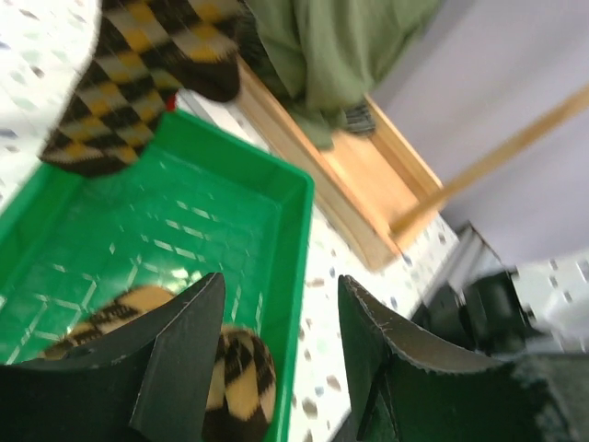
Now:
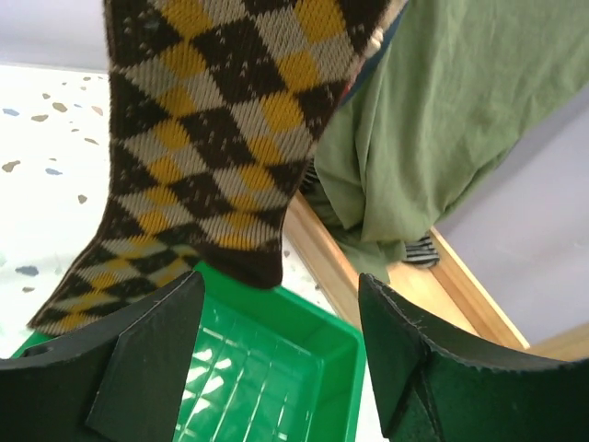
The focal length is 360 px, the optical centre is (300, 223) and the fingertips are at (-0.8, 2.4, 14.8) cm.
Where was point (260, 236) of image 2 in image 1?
[222, 48]
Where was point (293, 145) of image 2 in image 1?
out of view
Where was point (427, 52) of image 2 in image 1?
out of view
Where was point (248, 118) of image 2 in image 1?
out of view
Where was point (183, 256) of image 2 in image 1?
[159, 89]
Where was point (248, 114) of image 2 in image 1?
out of view
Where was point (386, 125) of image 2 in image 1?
out of view
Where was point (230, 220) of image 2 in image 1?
[198, 34]
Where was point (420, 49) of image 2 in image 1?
out of view
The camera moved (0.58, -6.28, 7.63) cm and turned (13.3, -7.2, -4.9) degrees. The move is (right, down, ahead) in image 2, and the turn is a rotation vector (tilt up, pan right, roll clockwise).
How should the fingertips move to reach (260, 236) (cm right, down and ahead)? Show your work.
In image 1: (222, 48)
Lens distortion: small
Corrected for the turn = (222, 48) rotated by (-13.3, 7.2, 4.9) degrees = (283, 141)
Parallax in y = 141 - 236 = -95 px
Pixels from centre = 141 - 223 = -82 px
Depth = (focal length × move down - pixels from centre × move ahead) / parallax = (360 × (-6.28) - (-82) × 7.63) / (-95) = (-2260.8 - (-625.66)) / (-95) = -1635.14 / (-95) = 17.2 cm
Right of the camera = (x - centre x) × depth / focal length = (260 - 300) × 17.2 / 360 = -1.9 cm
Down from the camera = (y - centre y) × depth / focal length = (236 - 223) × 17.2 / 360 = 0.6 cm
Offset = (right, down, depth) - fingertips = (-1.9, 0.6, 17.2) - (-0.8, 2.4, 14.8) = (-1.1, -1.8, 2.4) cm
Would the fingertips close on that exact spot? no
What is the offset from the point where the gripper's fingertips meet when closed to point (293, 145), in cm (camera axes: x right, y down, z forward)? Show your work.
In image 1: out of view, so can't triangulate
Depth ≈ 13.5 cm
Right of the camera = (x - centre x) × depth / focal length = (293 - 300) × 13.5 / 360 = -0.3 cm
Down from the camera = (y - centre y) × depth / focal length = (145 - 223) × 13.5 / 360 = -2.9 cm
Offset = (right, down, depth) - fingertips = (-0.3, -2.9, 13.5) - (-0.8, 2.4, 14.8) = (0.5, -5.3, -1.3) cm
Would the fingertips close on that exact spot? no
